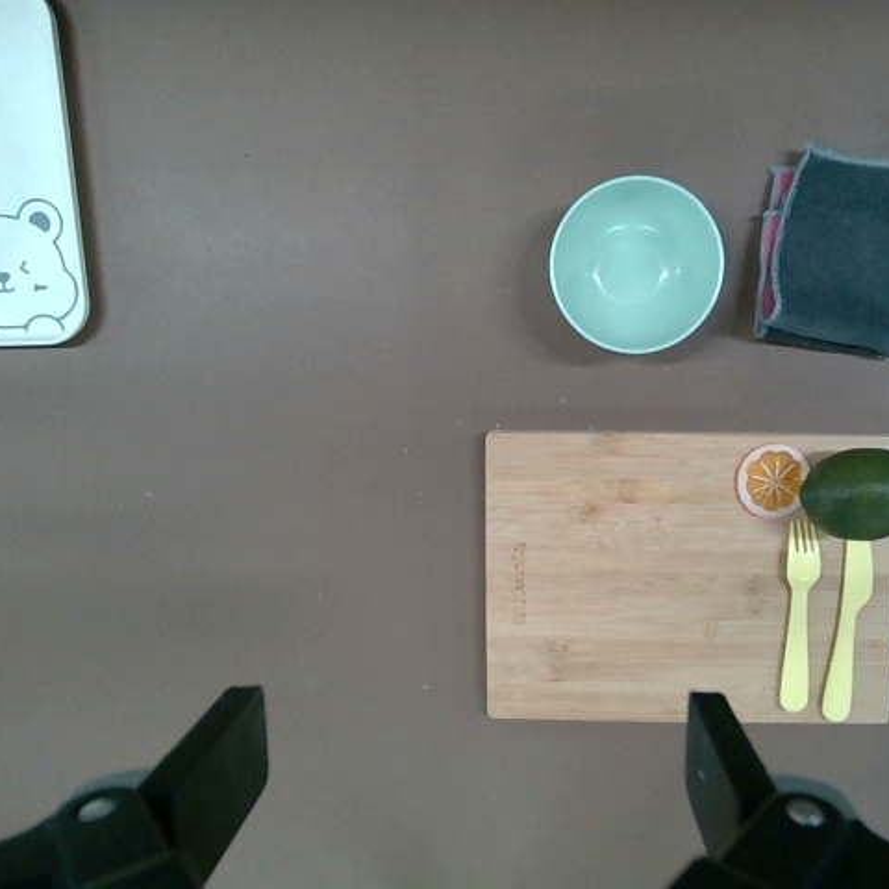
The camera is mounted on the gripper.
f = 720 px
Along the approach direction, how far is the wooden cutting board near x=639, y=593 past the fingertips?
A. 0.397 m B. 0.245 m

A. 0.397 m

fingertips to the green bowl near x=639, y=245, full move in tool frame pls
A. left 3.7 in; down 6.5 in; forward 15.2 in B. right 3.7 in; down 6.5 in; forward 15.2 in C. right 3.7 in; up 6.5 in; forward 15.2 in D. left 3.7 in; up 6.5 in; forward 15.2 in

C. right 3.7 in; up 6.5 in; forward 15.2 in

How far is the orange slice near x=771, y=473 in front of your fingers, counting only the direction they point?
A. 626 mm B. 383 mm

B. 383 mm

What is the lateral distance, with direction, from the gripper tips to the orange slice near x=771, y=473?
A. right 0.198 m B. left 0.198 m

A. right 0.198 m

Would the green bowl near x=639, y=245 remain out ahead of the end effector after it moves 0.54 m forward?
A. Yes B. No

B. No

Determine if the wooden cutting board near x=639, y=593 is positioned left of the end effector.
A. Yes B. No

B. No

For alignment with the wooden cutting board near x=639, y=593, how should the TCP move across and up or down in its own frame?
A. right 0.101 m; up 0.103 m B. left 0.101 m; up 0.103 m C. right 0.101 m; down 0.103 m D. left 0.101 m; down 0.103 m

C. right 0.101 m; down 0.103 m

